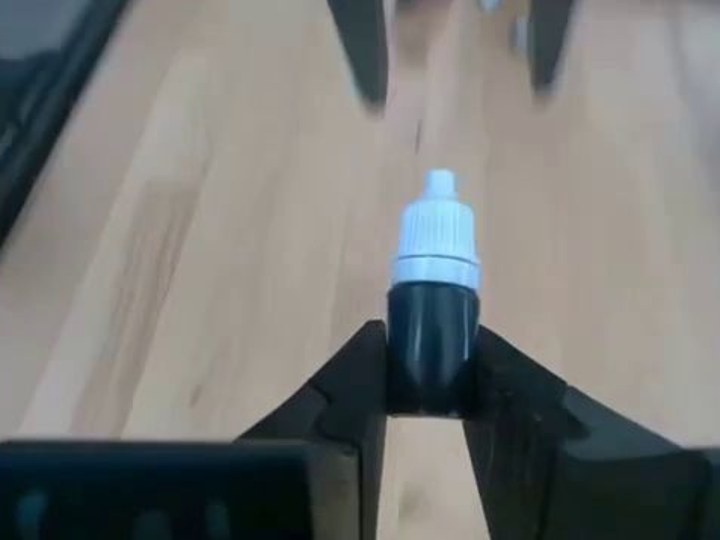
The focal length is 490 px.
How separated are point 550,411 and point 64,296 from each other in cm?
27.0

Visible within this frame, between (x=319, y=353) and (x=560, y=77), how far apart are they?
1.049 feet

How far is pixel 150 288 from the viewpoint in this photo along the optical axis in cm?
27.3

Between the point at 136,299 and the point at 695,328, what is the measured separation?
34.8 cm

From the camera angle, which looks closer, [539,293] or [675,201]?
[539,293]

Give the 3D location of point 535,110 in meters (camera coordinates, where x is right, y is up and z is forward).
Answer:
(0.140, 0.128, 0.388)

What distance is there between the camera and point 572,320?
1.003ft

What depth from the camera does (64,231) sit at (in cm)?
28.1

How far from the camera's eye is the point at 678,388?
0.968 ft

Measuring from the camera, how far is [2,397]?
237 mm

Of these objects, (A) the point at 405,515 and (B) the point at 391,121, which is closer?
(A) the point at 405,515

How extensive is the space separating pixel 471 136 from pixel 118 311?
26.5cm

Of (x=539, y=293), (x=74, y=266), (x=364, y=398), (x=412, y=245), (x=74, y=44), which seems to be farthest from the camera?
(x=74, y=44)

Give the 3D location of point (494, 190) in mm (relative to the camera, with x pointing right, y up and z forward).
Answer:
(95, 56, 344)

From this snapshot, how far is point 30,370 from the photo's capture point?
24.5 centimetres

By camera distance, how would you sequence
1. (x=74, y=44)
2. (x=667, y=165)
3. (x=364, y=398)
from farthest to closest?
(x=667, y=165), (x=74, y=44), (x=364, y=398)

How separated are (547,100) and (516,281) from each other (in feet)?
0.579

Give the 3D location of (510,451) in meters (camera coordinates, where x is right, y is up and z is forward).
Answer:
(0.023, -0.028, 0.074)

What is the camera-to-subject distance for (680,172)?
1.255 feet

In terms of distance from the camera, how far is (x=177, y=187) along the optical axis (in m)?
0.306

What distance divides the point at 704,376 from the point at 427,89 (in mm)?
276

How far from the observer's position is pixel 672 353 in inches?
12.03

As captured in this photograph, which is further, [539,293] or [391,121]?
[391,121]
